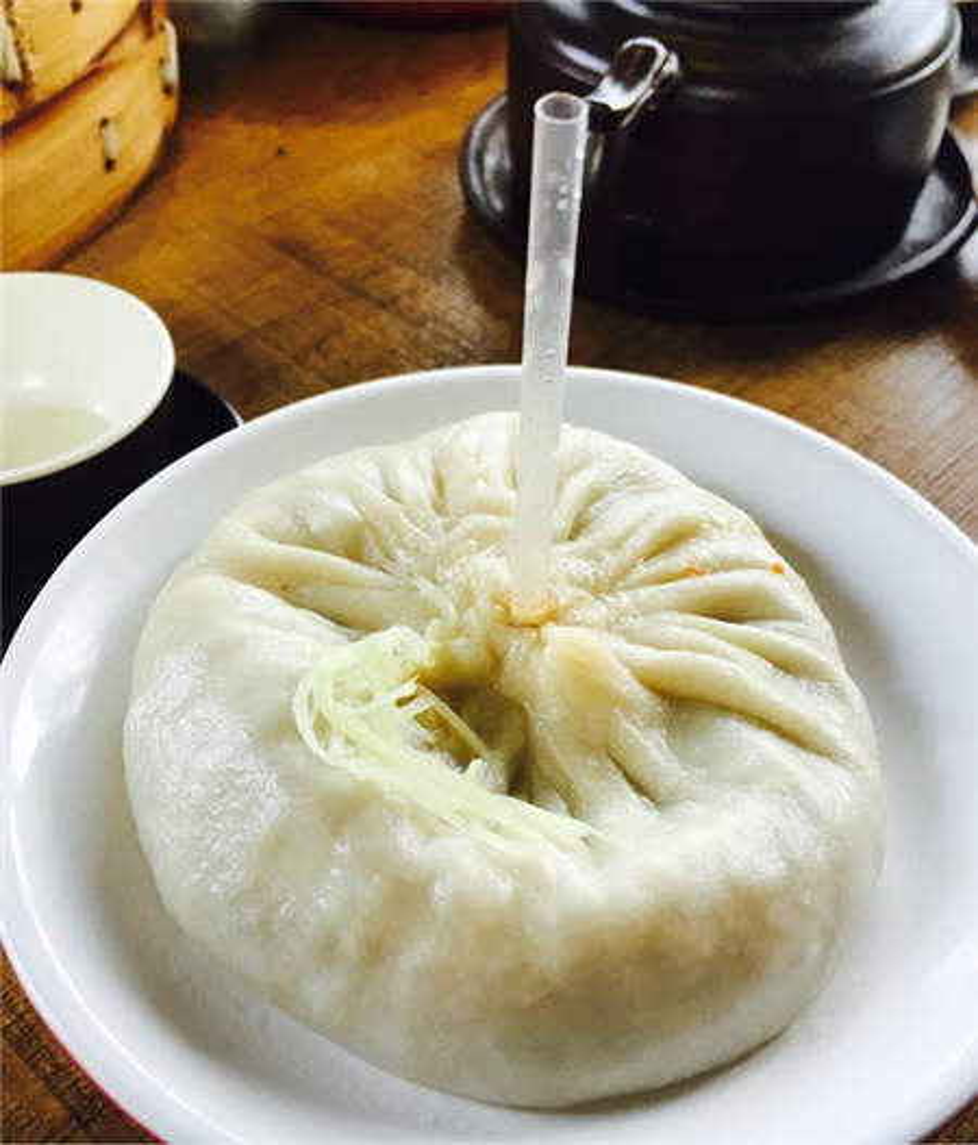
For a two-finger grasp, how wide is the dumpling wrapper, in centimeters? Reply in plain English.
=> Approximately 12.6 centimeters.
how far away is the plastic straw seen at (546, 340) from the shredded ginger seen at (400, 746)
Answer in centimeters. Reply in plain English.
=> It's about 7.1 centimeters.
